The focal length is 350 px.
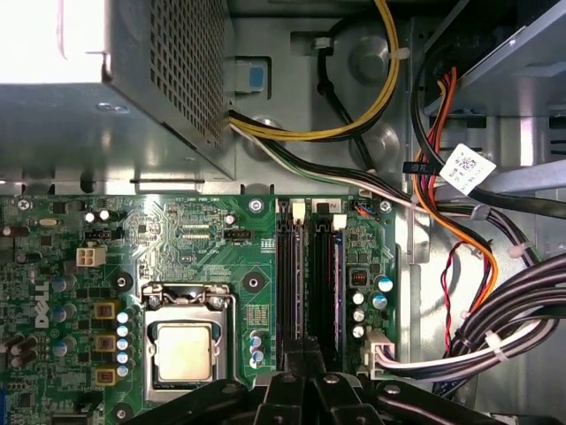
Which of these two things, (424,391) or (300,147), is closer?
(424,391)

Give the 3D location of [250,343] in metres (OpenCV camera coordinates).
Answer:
(-0.017, 0.070, 0.192)

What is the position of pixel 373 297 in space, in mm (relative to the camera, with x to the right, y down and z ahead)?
(50, 44, 191)

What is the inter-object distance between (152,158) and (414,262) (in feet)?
0.49

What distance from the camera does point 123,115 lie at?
0.07m

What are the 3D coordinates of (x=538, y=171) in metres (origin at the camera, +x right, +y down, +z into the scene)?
(0.078, -0.014, 0.106)

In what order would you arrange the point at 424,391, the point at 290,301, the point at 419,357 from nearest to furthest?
1. the point at 424,391
2. the point at 290,301
3. the point at 419,357

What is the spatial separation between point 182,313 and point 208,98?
0.385 feet

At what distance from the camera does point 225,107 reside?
6.84 inches

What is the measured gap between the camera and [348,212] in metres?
0.20

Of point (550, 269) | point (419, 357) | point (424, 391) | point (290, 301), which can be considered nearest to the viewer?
point (424, 391)

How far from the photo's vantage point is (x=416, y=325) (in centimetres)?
20.4

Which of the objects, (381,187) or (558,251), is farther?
(558,251)

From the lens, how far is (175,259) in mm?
197

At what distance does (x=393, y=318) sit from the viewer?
19.1cm

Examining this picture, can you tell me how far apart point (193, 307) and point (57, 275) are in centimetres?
8.1

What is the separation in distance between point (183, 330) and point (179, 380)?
28 millimetres

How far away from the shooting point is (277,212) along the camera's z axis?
0.19m

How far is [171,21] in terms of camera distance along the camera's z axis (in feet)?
0.30

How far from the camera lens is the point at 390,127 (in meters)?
0.20

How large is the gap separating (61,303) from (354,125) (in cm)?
18.8

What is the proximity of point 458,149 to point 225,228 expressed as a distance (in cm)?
12.5

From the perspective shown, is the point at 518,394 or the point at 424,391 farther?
the point at 518,394
